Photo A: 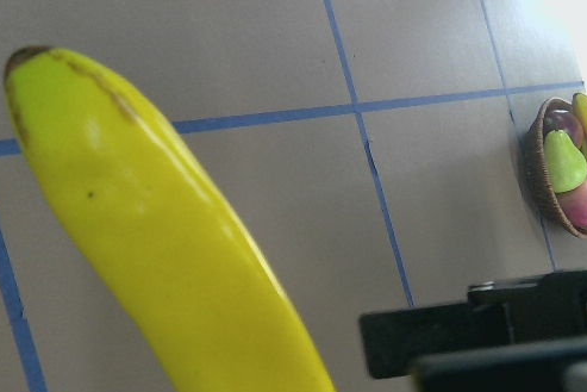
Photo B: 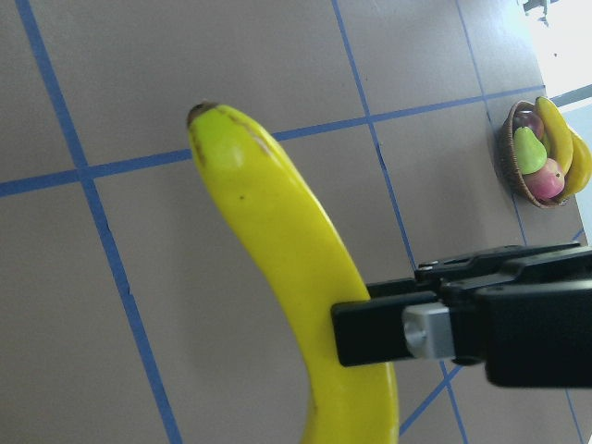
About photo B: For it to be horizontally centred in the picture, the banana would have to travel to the left.
